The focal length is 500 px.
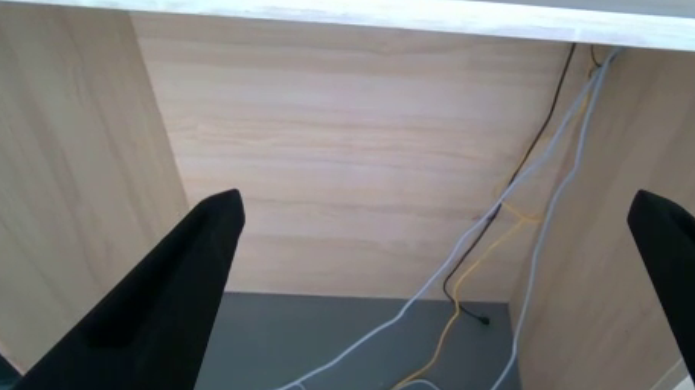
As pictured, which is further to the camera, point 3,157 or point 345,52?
point 345,52

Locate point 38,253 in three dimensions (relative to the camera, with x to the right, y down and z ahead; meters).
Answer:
(-0.355, 0.070, 0.635)

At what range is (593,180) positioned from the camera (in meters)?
0.780

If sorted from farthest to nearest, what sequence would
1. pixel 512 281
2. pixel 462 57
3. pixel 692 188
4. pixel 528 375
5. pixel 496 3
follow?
pixel 512 281
pixel 528 375
pixel 462 57
pixel 692 188
pixel 496 3

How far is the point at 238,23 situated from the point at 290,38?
0.260ft

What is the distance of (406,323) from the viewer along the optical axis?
1169mm

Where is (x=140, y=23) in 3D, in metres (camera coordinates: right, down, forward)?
(-0.305, -0.255, 0.823)

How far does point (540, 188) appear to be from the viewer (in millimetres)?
945

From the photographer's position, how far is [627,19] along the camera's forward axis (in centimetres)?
25.3

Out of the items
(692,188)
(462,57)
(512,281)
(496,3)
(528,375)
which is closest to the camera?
(496,3)

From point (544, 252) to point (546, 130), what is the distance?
256mm

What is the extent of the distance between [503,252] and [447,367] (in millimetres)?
286

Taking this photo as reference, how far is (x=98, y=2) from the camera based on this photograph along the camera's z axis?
0.282 meters

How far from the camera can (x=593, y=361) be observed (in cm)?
74.0

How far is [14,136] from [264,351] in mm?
710

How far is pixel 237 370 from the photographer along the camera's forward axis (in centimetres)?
111.9

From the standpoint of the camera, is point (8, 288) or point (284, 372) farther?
point (284, 372)

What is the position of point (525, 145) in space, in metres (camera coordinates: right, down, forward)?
(0.321, -0.088, 0.890)

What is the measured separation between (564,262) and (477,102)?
0.325 m

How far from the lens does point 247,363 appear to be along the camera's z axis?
1.130m

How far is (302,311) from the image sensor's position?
1204 millimetres

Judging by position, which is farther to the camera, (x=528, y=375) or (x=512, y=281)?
(x=512, y=281)

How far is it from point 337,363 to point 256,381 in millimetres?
175
